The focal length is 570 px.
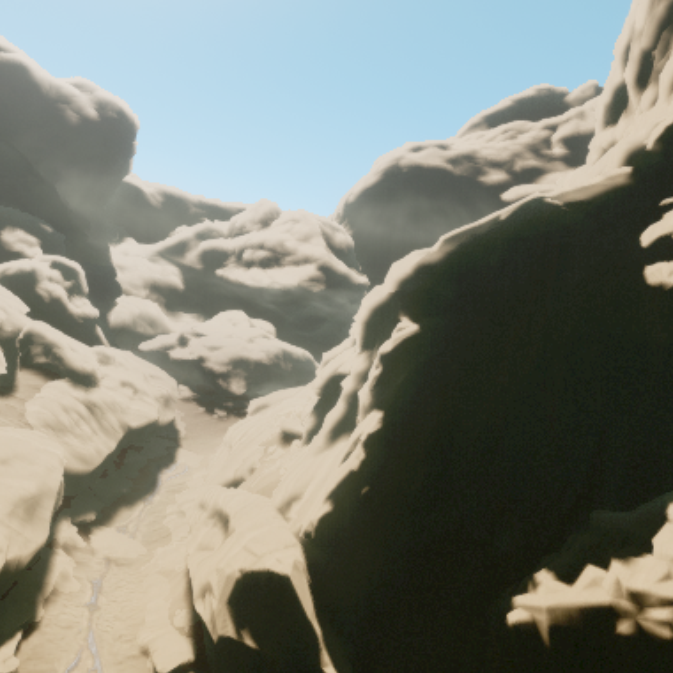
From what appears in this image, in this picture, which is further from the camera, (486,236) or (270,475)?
(270,475)

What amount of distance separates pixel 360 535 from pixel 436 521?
122 inches

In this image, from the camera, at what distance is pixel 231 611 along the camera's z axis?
19.6m

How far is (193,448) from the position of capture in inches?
1649

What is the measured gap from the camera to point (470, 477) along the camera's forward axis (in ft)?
59.0

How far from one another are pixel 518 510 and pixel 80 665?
15676 millimetres

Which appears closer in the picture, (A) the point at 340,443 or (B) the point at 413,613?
(B) the point at 413,613

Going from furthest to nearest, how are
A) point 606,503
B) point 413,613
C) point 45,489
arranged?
point 45,489 → point 413,613 → point 606,503

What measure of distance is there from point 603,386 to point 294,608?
11.9 m

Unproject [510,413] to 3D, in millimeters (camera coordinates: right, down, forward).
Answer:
(5181, 2260, 18456)

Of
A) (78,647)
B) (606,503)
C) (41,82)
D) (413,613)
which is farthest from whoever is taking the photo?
(41,82)

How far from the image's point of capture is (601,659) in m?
13.6

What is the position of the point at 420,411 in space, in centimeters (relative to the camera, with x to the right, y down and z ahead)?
(259, 236, 1917)

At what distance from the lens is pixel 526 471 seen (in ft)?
58.2

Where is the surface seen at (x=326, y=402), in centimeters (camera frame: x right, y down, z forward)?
(-66, 325, 2919)

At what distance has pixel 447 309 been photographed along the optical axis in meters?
21.4

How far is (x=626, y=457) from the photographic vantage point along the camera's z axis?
17.5 m

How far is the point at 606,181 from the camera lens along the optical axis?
22.2 metres

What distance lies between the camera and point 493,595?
53.8 feet

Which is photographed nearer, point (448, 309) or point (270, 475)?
point (448, 309)

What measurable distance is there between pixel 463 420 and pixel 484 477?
1.79 meters

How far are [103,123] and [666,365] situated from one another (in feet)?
226

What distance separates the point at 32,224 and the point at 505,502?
4868cm
